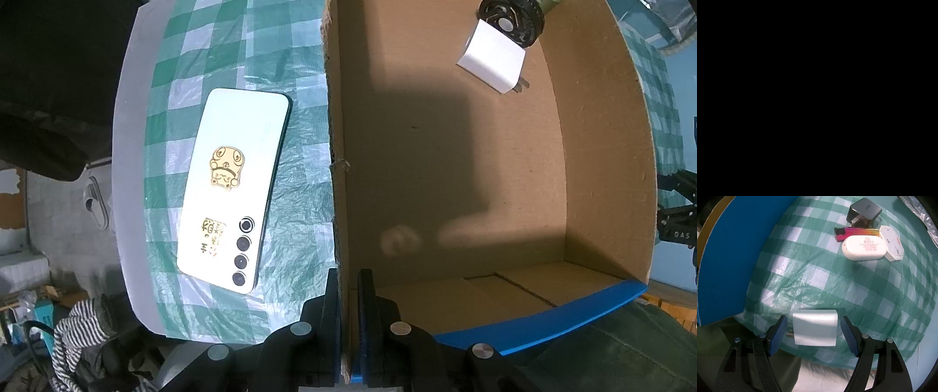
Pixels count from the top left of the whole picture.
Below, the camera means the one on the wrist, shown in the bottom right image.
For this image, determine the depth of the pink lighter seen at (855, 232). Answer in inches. 4.1 in
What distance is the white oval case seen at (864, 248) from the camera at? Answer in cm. 9.8 cm
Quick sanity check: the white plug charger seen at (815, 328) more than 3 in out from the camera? Yes
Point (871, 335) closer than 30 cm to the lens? Yes
